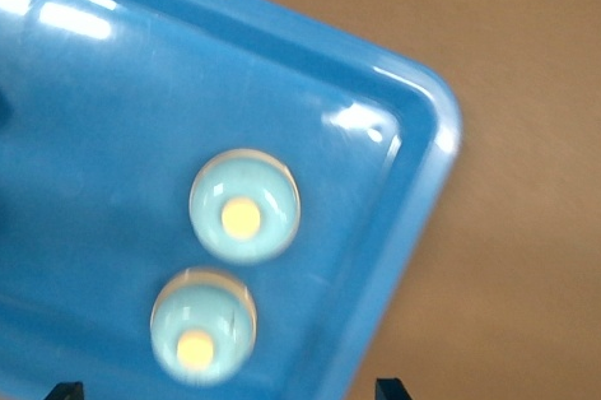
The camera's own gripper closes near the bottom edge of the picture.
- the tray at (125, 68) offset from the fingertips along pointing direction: 0.134 meters
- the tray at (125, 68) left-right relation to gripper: left
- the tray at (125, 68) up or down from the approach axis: up
